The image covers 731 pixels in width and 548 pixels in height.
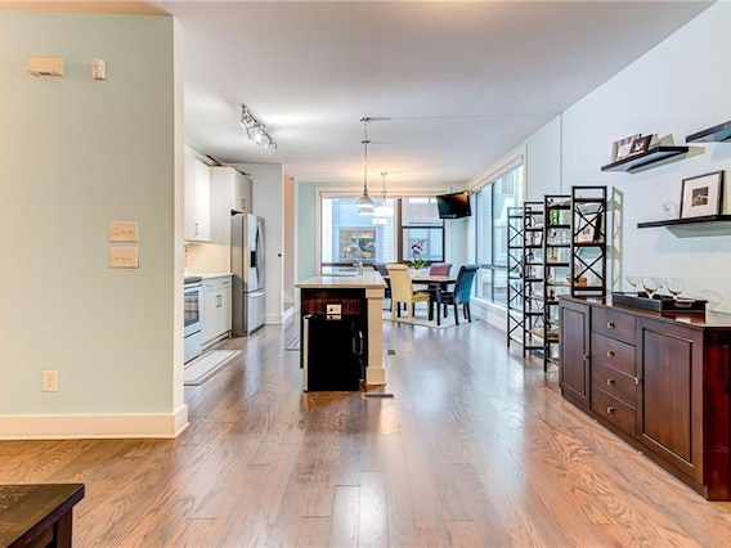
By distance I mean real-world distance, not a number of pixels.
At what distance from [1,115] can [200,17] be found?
4.39ft

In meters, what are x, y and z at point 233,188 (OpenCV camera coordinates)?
(-1.84, -1.20, 6.46)

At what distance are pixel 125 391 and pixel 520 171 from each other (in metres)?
5.47

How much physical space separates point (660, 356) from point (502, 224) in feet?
17.4

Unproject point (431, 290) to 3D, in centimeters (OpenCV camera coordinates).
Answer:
(110, 27, 748)

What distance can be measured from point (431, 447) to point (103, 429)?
2003 millimetres

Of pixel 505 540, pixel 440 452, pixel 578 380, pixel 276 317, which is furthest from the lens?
pixel 276 317

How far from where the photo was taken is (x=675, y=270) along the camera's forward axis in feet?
9.59

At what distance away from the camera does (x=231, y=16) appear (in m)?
2.82

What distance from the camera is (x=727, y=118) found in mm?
2456

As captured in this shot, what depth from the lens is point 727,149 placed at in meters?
2.47

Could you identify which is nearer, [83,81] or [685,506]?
[685,506]

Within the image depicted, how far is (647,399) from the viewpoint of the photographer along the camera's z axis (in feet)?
7.91

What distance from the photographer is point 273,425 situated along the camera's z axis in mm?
2995

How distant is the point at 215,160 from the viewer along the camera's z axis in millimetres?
6945

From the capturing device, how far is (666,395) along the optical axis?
2250 mm

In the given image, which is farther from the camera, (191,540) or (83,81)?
(83,81)

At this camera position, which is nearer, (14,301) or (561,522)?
(561,522)

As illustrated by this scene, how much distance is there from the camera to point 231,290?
20.8 ft

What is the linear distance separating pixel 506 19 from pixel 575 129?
1.93 m

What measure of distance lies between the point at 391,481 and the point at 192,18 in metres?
2.92

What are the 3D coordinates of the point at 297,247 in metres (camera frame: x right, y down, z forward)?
(-1.33, -0.52, 9.07)

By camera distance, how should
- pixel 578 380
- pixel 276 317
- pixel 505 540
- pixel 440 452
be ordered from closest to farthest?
1. pixel 505 540
2. pixel 440 452
3. pixel 578 380
4. pixel 276 317
